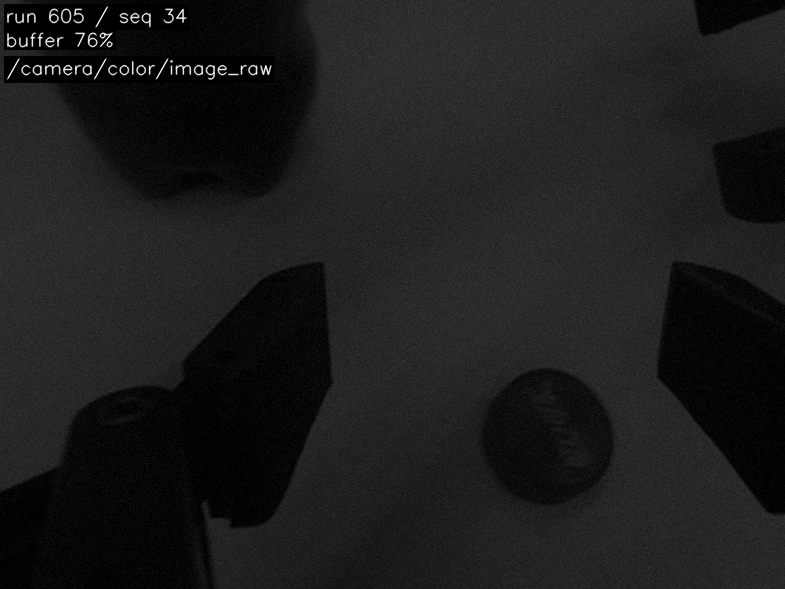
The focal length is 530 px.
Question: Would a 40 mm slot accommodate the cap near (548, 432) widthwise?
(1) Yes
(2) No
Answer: (1) Yes

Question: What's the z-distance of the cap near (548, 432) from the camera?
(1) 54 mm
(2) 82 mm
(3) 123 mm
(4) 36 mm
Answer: (3) 123 mm

